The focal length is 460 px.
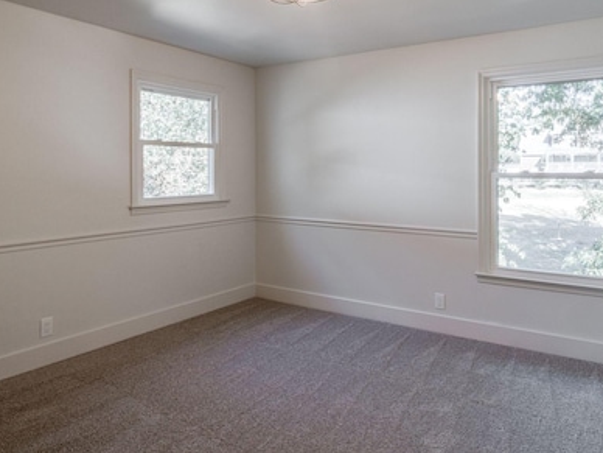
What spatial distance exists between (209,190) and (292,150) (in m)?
0.93

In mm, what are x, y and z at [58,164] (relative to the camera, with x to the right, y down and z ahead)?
(-1734, -458, 3508)

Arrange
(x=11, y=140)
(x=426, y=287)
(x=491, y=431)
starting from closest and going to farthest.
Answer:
(x=491, y=431)
(x=11, y=140)
(x=426, y=287)

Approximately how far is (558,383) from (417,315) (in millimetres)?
1325

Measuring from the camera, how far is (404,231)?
4024 mm

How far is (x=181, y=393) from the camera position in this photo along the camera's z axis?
3004mm

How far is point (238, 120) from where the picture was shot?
15.8 feet

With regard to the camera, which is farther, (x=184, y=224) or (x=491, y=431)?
(x=184, y=224)

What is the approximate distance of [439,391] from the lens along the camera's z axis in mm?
2856

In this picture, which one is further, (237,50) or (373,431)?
(237,50)

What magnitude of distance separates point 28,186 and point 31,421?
1.53 m

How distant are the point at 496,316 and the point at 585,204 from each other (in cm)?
111

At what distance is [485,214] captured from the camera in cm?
357

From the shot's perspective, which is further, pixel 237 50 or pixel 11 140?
pixel 237 50

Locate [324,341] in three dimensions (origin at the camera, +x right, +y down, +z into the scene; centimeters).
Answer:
(20, 93, 376)

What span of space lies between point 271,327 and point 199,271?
37.3 inches

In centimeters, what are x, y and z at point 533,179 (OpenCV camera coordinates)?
(181, -36, 335)

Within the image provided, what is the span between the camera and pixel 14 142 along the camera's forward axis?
3.28m

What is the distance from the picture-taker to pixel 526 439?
2300 mm

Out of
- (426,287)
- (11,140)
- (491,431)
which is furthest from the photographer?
(426,287)

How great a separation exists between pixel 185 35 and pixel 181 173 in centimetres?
123

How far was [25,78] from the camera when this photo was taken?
3.29m

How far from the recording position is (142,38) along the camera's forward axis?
3918 mm
